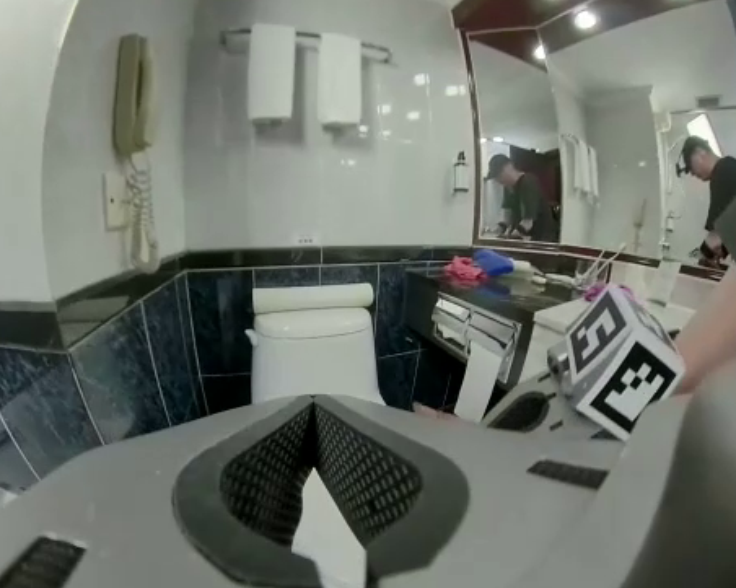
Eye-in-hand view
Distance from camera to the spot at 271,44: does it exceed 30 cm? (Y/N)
Y

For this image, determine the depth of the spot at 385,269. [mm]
948 mm, roughly.

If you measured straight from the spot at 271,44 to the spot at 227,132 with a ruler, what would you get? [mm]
I'd say 318 mm.

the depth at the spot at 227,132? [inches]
23.1 in, roughly.

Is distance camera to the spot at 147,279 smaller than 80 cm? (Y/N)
Y

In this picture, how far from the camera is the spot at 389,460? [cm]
Around 6.9 cm.

